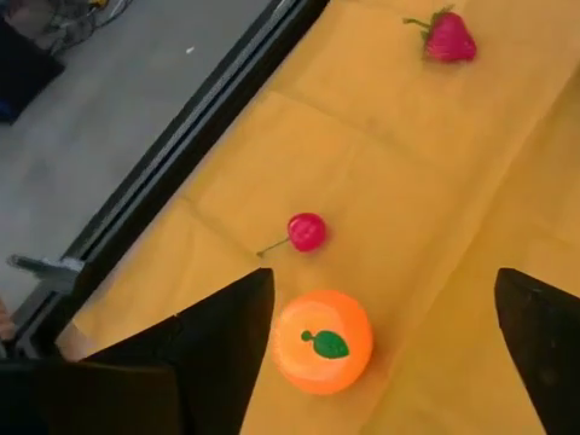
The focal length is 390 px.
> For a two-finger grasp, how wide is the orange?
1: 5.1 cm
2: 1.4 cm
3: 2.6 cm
1
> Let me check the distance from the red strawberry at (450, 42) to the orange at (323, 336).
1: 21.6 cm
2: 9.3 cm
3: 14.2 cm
1
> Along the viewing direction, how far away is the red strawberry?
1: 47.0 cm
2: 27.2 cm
2
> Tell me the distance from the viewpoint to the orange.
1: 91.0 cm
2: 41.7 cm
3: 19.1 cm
3
